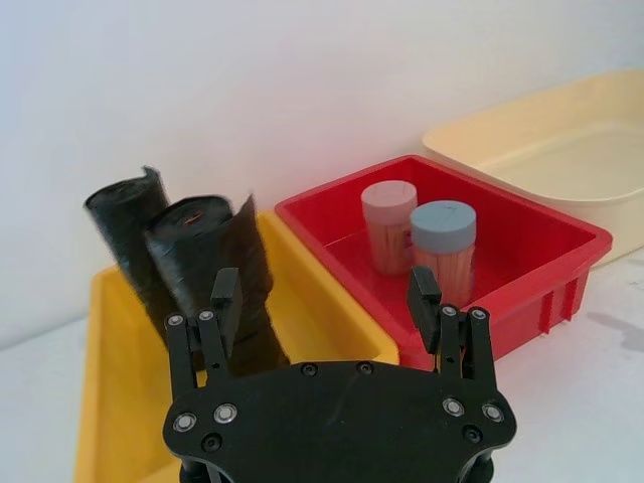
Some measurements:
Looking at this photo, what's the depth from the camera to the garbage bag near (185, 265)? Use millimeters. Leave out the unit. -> 199
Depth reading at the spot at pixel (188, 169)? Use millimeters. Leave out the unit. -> 443
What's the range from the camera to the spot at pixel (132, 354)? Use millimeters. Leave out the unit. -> 377
